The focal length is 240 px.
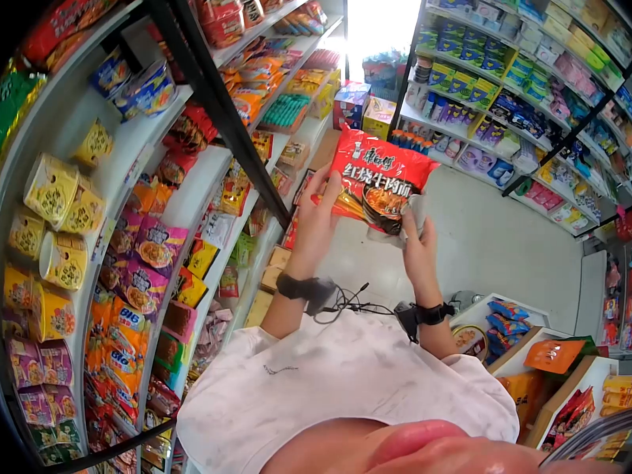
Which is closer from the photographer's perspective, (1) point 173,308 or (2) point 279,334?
(2) point 279,334

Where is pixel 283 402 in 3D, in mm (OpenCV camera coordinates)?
(-38, 176, 215)

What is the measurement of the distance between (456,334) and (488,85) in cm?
138.2

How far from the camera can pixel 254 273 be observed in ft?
3.899

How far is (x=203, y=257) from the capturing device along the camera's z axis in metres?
0.935

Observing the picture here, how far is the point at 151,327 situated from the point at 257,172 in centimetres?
65.5

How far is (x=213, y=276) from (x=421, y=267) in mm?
828

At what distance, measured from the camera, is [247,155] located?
771mm

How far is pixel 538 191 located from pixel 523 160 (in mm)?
522

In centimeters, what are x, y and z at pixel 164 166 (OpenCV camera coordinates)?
(-54.7, -25.4, 72.3)

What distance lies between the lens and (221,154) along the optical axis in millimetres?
746

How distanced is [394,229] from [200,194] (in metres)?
0.593

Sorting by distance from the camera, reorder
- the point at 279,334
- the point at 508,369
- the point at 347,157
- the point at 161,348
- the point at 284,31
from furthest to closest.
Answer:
the point at 284,31, the point at 161,348, the point at 508,369, the point at 279,334, the point at 347,157

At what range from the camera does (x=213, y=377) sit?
241 mm

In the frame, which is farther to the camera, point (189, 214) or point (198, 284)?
point (198, 284)

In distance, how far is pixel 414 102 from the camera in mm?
1445

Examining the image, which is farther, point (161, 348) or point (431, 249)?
point (161, 348)

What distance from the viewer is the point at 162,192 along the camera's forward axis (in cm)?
67.1

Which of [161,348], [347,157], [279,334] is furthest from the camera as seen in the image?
[161,348]

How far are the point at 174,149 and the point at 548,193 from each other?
8.495 feet

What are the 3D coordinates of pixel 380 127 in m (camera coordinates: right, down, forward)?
(0.458, -0.813, 1.612)

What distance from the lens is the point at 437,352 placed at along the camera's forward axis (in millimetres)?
375

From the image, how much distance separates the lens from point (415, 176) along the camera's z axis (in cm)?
34.9
